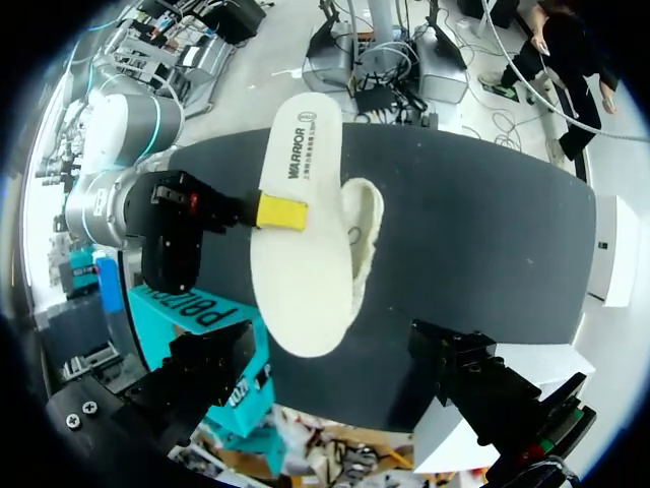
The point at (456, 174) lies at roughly 11.9 inches from the camera.
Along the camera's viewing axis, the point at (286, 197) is 6.7 inches out.
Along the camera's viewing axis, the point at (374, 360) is 15.0 inches out.
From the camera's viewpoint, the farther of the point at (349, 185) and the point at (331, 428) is the point at (331, 428).
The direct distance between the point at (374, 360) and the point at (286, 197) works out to 14.0 inches.
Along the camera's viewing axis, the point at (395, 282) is 13.9 inches out.
